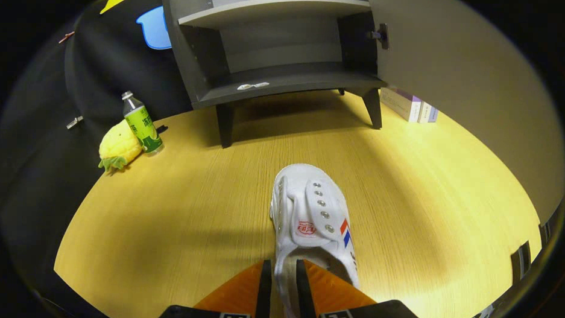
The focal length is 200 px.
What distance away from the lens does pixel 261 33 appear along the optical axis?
0.447 metres

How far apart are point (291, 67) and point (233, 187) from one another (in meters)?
0.376

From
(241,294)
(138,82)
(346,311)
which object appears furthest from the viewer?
(138,82)

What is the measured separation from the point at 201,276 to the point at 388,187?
11.46 inches

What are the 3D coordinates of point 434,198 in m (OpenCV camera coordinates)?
(0.230, 0.059, 0.228)

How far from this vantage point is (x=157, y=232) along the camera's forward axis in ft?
0.811

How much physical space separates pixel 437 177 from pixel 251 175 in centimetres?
32.3

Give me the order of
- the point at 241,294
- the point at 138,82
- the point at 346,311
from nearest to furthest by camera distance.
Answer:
the point at 346,311 < the point at 241,294 < the point at 138,82

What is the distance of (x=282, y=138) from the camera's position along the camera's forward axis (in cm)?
40.3

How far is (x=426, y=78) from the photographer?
0.591 feet

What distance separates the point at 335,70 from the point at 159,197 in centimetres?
46.0

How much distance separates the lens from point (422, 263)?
0.156 meters

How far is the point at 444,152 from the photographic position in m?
0.306

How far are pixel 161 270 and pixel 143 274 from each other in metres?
0.037

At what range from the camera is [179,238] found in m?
0.235

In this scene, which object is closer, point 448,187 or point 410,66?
point 410,66

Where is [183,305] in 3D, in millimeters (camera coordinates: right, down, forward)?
(-121, 194, 147)

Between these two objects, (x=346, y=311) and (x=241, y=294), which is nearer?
(x=346, y=311)

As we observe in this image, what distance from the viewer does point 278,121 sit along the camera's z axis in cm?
46.9

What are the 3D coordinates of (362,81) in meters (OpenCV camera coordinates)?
(0.138, -0.159, 0.304)

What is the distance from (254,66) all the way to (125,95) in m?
0.363

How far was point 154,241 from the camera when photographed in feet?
0.759

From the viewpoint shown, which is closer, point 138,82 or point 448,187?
point 448,187
